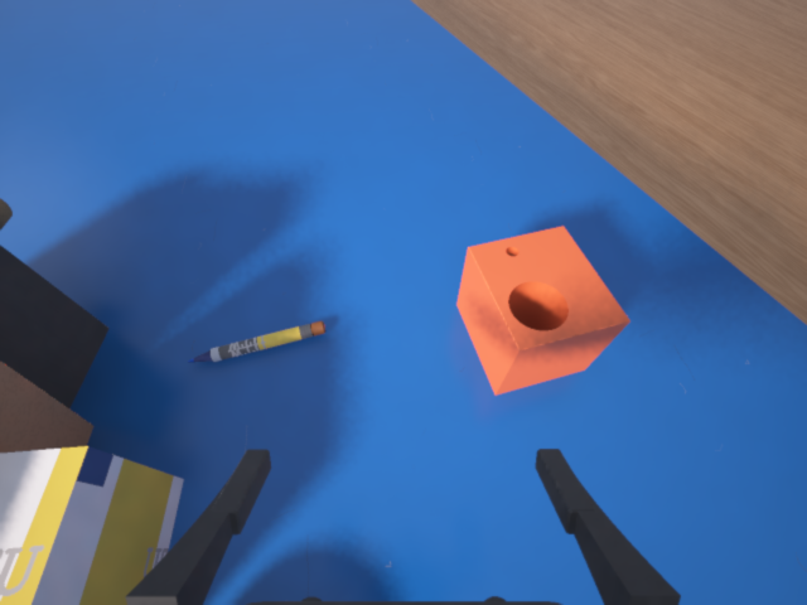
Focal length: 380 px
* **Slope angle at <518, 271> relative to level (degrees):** 0
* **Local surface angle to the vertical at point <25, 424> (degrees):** 13
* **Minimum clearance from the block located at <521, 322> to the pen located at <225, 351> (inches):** 3.8
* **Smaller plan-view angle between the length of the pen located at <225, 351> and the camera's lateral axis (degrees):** 17
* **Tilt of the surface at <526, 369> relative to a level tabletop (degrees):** 90
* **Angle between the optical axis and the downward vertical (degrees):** 33
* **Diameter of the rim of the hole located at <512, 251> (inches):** 0.3
